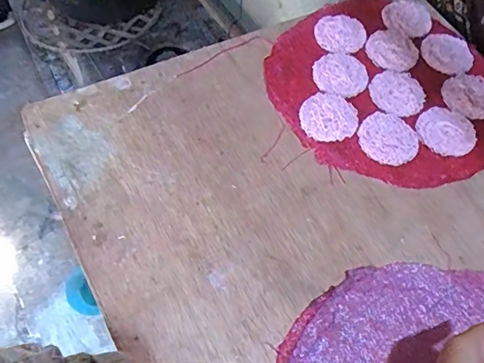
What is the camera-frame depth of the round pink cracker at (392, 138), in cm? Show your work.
Edges: (358, 140), (419, 140)
True size parallel to the image plane ~ 8.0 cm
Size in the image = 419 - 358 = 61 px
Focal length ~ 480 px
Distance = focal length * true size / size in the image = 480 * 8.0 / 61 = 63.0 cm
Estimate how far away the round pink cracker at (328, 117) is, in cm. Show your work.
Edges: (299, 117), (358, 117)
True size parallel to the image plane ~ 7.9 cm
Size in the image = 358 - 299 = 59 px
Distance = focal length * true size / size in the image = 480 * 7.9 / 59 = 64.3 cm
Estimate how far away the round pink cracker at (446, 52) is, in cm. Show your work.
Edges: (421, 54), (472, 54)
True size parallel to the image plane ~ 7.8 cm
Size in the image = 472 - 421 = 51 px
Distance = focal length * true size / size in the image = 480 * 7.8 / 51 = 73.4 cm
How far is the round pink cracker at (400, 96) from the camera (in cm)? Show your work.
Edges: (369, 94), (425, 94)
True size parallel to the image plane ~ 7.9 cm
Size in the image = 425 - 369 = 56 px
Distance = focal length * true size / size in the image = 480 * 7.9 / 56 = 67.7 cm
